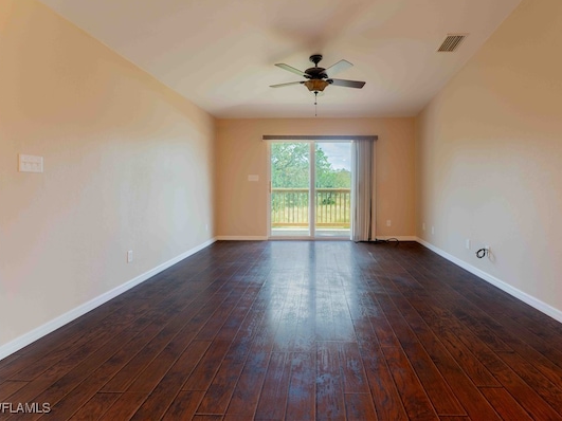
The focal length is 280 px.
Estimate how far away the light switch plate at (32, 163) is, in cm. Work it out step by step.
Endpoints: (18, 163), (43, 163)
Real size ≈ 17.1 cm
Size in pixels = 43 - 18 = 25 px
Depth = focal length × real size / size in pixels = 280 × 17.1 / 25 = 191.5 cm
